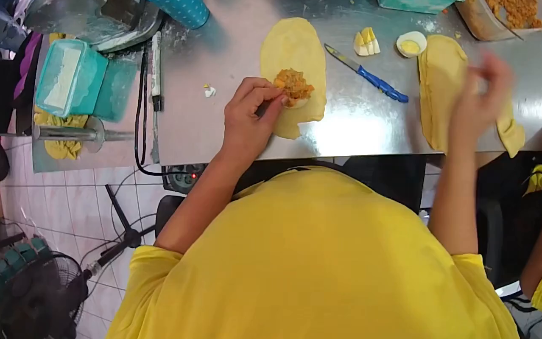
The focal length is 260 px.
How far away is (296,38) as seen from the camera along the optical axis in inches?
14.48

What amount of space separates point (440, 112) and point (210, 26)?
1.315ft

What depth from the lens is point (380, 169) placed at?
19.76 inches

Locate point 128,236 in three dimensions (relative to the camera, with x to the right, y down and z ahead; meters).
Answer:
(-0.690, 0.317, 1.090)

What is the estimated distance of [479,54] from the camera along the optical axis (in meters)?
0.319

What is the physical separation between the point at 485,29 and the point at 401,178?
35.6cm

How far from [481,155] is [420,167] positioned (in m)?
0.151

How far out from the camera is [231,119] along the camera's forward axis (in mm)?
326

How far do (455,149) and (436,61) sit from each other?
0.170 m

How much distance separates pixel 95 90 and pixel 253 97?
0.342 meters

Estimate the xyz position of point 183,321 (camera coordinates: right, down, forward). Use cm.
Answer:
(-6.6, 10.8, 15.8)

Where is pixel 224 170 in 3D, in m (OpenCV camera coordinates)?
(-0.062, 0.002, 0.343)

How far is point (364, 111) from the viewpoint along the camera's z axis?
1.205ft

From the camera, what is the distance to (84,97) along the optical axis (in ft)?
1.260

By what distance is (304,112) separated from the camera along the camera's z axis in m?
0.372

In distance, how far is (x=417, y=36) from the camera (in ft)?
1.055

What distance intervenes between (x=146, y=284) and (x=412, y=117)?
429mm

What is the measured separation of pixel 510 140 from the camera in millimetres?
327
